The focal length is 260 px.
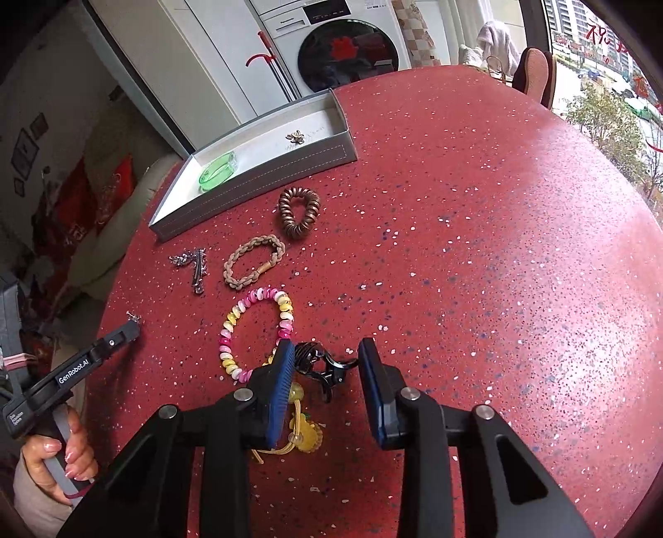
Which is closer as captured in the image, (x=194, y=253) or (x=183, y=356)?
(x=183, y=356)

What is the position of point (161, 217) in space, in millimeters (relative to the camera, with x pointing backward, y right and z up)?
(-318, -245, 99)

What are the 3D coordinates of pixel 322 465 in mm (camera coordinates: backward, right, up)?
(-118, -1, -104)

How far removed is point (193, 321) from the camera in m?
0.21

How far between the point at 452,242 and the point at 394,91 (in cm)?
34.7

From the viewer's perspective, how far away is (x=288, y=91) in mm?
880

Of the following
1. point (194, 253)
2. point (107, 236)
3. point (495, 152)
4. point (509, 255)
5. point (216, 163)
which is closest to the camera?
point (509, 255)

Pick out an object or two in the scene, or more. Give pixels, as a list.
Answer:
- yellow cord ornament (306, 435)

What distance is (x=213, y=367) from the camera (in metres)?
0.18

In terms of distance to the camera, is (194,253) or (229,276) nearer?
(229,276)

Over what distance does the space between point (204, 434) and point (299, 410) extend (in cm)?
7.8

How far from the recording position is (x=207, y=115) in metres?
0.85

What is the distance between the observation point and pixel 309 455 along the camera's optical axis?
12.3 cm

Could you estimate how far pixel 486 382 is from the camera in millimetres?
110

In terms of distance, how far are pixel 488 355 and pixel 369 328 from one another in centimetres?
7.4

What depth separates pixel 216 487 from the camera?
0.04 meters

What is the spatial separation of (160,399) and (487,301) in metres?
0.27

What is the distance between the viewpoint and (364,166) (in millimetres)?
238
